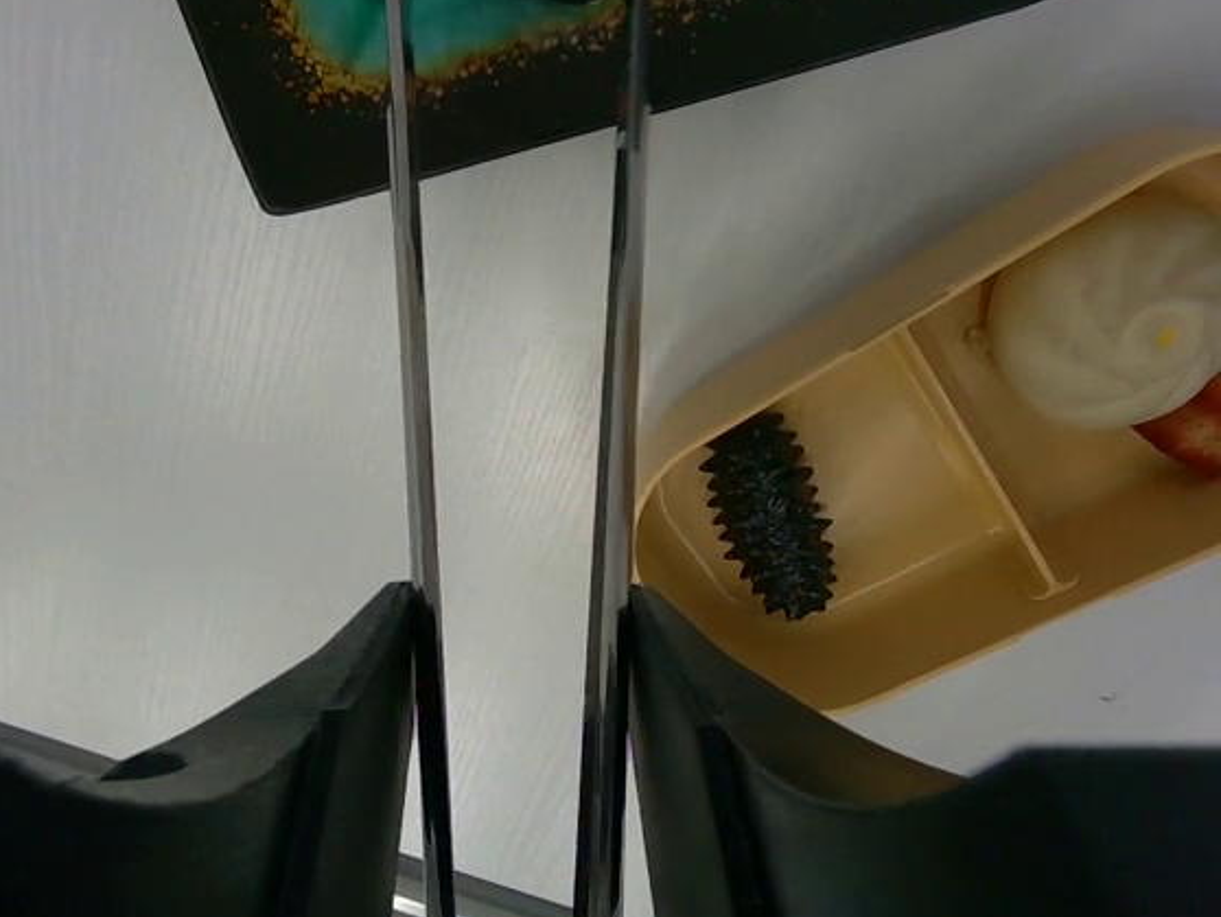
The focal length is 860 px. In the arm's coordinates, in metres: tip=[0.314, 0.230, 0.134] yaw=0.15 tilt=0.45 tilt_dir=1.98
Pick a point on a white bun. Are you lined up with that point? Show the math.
White bun: pixel (1112, 335)
Going straight down, the gripper lands at: (572, 377)
Error right in the picture ≈ 0.132 m
Error up in the picture ≈ 0.027 m
Picture right, in the arm's axes = (cos(yaw), sin(yaw)) = (cos(0.15), sin(0.15)) = (0.989, 0.149)
Picture up, in the arm's axes = (-sin(yaw), cos(yaw)) = (-0.149, 0.989)
Move = error right * picture right + error up * picture up = 0.132 * (0.989, 0.149) + 0.027 * (-0.149, 0.989) = (0.127, 0.046) m
Target = tip + move = (0.314, 0.230) + (0.127, 0.046) = (0.441, 0.276) m
Length of the move = sqrt(0.127^2 + 0.046^2) = 0.135 m
Lined up (within 0.02 m)? 0.135 >= 0.02, so no
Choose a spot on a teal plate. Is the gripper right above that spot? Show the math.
Teal plate: pixel (478, 138)
Going straight down, the gripper lands at: (572, 377)
Error right in the picture ≈ -0.023 m
Error up in the picture ≈ 0.068 m
Picture right, in the arm's axes = (cos(yaw), sin(yaw)) = (cos(0.15), sin(0.15)) = (0.989, 0.149)
Picture up, in the arm's axes = (-sin(yaw), cos(yaw)) = (-0.149, 0.989)
Move = error right * picture right + error up * picture up = -0.023 * (0.989, 0.149) + 0.068 * (-0.149, 0.989) = (-0.033, 0.064) m
Target = tip + move = (0.314, 0.230) + (-0.033, 0.064) = (0.281, 0.294) m
Length of the move = sqrt((-0.033)^2 + 0.064^2) = 0.072 m
Lined up (within 0.02 m)? 0.072 >= 0.02, so no
